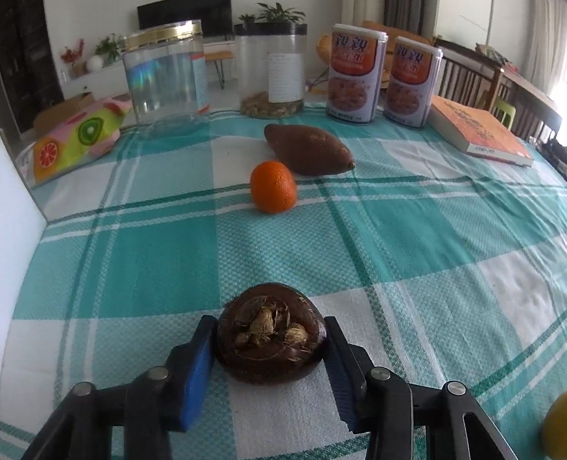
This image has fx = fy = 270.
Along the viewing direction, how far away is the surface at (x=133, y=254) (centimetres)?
approx. 14.9 centimetres

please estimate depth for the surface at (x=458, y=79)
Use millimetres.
approx. 1455 millimetres

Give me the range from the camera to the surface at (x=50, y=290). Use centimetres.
approx. 12.4 centimetres

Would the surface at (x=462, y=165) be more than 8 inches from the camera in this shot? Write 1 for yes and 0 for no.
1

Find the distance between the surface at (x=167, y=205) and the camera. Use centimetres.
approx. 18.2 centimetres

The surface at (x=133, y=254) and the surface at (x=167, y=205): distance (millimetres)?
approx. 48 millimetres

